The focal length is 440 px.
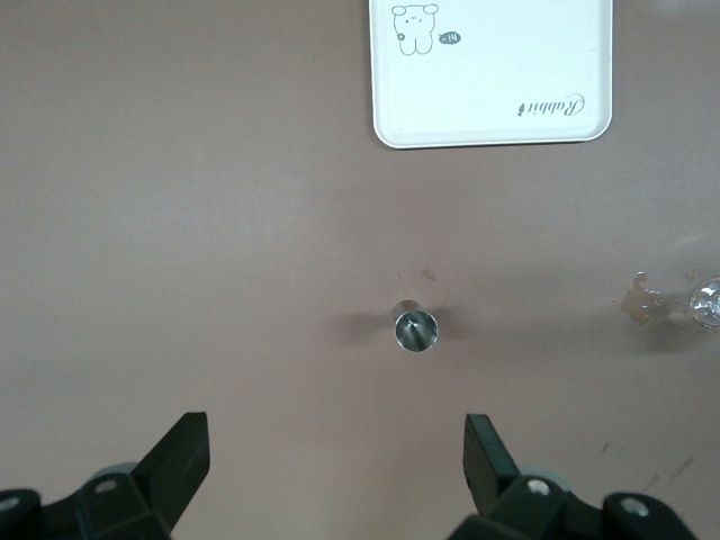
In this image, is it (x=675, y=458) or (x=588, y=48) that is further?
(x=675, y=458)

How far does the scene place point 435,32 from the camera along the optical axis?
0.561m

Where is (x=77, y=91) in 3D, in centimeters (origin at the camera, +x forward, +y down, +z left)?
(57.7, -24.5, 38.3)

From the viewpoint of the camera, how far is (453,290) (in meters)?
0.591

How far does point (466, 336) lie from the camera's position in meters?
0.596

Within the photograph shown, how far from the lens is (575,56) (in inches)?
22.06

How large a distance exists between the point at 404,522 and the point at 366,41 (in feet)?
2.179

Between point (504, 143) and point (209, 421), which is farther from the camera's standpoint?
point (209, 421)

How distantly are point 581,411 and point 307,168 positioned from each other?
502 mm

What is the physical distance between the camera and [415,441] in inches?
24.00

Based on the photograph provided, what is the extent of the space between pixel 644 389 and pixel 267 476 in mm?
541

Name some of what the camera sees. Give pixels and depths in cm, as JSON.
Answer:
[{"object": "jigger", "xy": [413, 330], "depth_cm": 48.3}]

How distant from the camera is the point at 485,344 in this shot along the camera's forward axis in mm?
596

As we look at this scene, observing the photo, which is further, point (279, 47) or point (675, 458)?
point (675, 458)

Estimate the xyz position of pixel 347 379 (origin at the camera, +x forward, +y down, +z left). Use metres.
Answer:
(0.604, 0.145, 0.023)

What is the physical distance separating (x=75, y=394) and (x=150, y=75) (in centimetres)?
45.3

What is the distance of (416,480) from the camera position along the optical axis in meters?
0.615

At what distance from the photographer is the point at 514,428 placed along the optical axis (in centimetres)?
60.6
